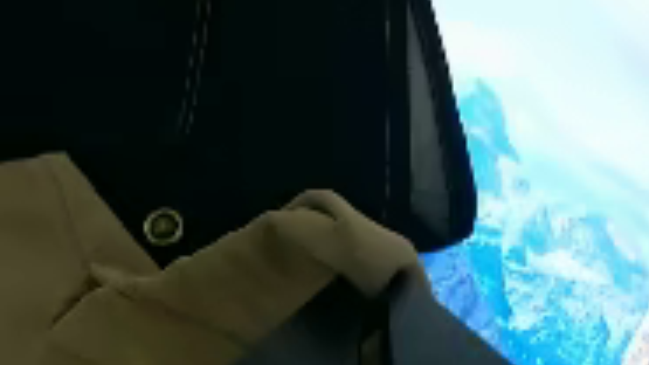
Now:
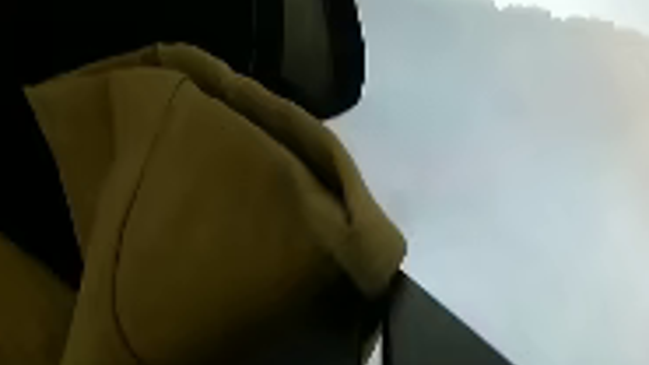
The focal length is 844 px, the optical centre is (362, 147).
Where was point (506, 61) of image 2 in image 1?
[597, 211]
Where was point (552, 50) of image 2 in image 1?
[638, 204]
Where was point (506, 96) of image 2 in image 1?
[597, 242]
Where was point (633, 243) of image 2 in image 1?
out of view
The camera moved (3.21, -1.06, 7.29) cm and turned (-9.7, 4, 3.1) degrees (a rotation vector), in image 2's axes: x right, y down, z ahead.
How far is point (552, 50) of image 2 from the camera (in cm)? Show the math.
Match in image 1: (638, 204)
Lens distortion: small
With the camera's turn undone = (638, 204) rotated by (9.7, -4, -3.1) degrees = (574, 48)
Disparity in x = 574 - 552 = 22 px
Pixels from centre = 574 - 362 = 212 px
Depth = (focal length · move right - pixels from centre · move ahead) / disparity = (844 · 3.21 - 212 · 7.29) / 22 = (2709.24 - 1545.48) / 22 = 1163.76 / 22 = 52.9 cm
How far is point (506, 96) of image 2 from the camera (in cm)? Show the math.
Match in image 1: (597, 242)
Lens distortion: small
With the camera's turn undone = (597, 242) rotated by (9.7, -4, -3.1) degrees = (535, 87)
Disparity in x = 535 - 506 = 29 px
Pixels from centre = 535 - 362 = 173 px
Depth = (focal length · move right - pixels from centre · move ahead) / disparity = (844 · 3.21 - 173 · 7.29) / 29 = (2709.24 - 1261.17) / 29 = 1448.07 / 29 = 49.9 cm
